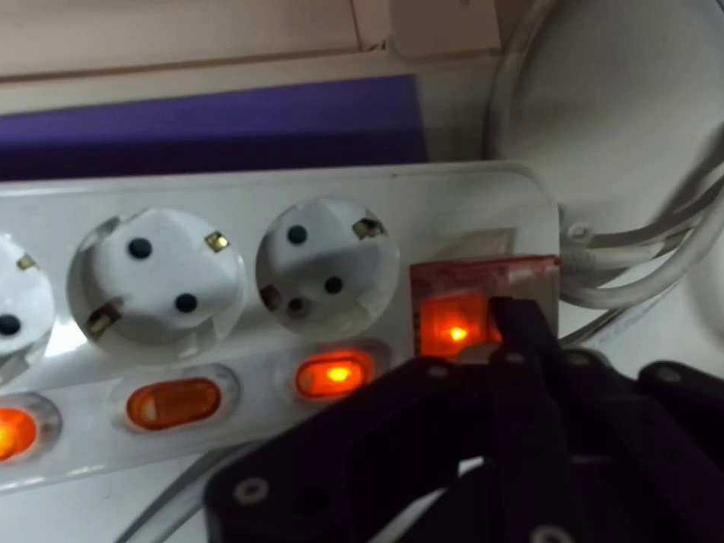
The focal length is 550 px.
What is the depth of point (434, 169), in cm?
15.8
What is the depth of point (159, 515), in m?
0.178
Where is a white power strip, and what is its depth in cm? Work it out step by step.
Location: (464, 210)
Edge pixels: (236, 173), (247, 439)
Apparent size = sqrt((247 - 236)**2 + (439 - 173)**2) = 266 px
True size ~ 7.2 cm
Distance from the camera = focal length * true size / apparent size = 550 * 7.2 / 266 = 14.9 cm
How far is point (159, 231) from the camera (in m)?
0.149
